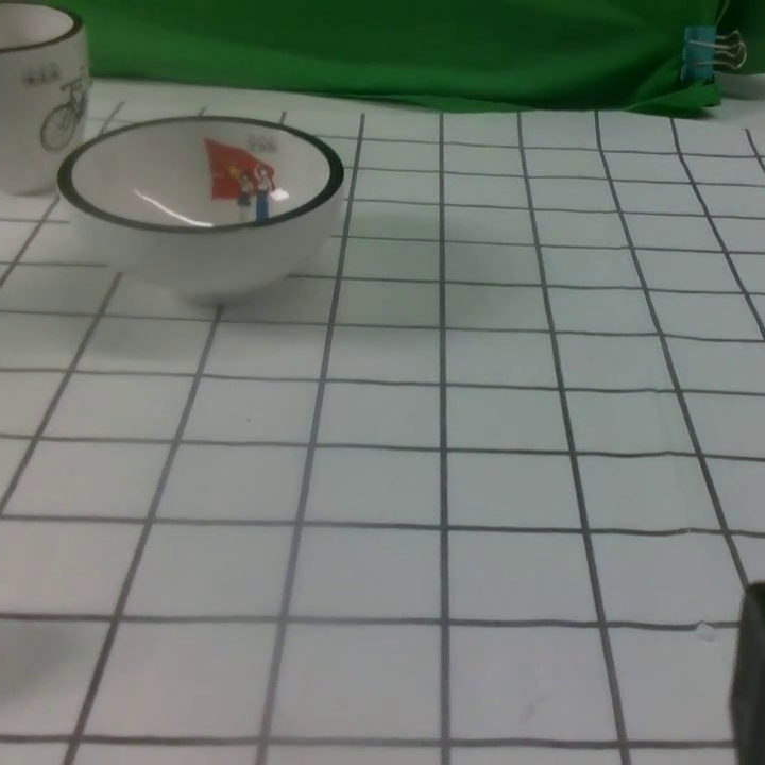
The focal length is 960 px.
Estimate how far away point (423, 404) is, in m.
0.375
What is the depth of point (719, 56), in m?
0.643
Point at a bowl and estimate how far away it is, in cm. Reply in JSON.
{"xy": [203, 194], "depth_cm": 44.8}
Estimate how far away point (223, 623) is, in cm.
28.5
